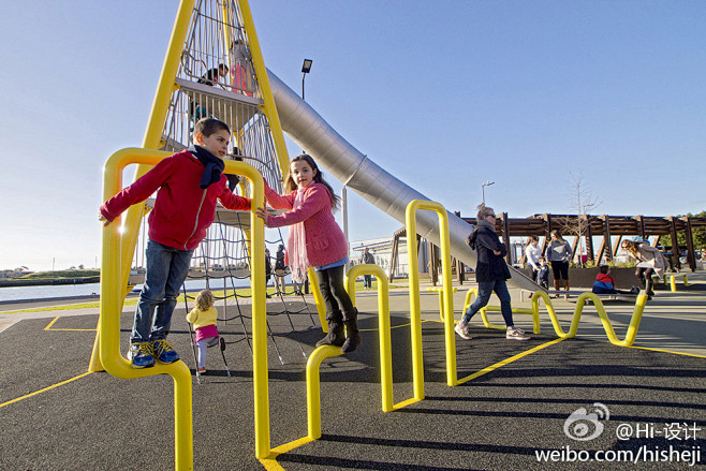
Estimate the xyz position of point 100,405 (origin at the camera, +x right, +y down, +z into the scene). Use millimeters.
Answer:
(-2025, 1359, 2871)

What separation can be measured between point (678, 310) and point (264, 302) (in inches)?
326

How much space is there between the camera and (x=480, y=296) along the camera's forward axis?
4.72 m

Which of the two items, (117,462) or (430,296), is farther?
(430,296)

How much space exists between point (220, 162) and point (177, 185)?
0.27 metres

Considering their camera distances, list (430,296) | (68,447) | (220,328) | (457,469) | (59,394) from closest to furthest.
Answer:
(457,469), (68,447), (59,394), (220,328), (430,296)

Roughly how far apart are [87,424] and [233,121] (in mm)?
4304

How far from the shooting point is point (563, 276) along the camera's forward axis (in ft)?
31.4

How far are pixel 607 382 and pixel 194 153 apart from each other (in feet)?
11.8

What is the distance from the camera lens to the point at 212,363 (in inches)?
162

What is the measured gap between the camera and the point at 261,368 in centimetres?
203

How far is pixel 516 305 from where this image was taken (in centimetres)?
835

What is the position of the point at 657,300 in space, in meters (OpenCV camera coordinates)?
(7.17, 1.54, 8.45)

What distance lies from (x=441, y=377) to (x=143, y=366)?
249 centimetres

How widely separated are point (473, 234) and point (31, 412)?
4.89 metres

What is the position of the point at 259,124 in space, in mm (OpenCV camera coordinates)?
(-1427, -1680, 5445)

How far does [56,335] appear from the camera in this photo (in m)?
6.25

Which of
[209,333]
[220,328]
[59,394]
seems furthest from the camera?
[220,328]

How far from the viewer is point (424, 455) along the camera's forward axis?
1925 millimetres

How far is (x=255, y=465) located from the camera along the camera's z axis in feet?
6.23

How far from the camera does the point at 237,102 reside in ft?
16.6

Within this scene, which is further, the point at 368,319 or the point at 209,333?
the point at 368,319

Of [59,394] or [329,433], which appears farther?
[59,394]
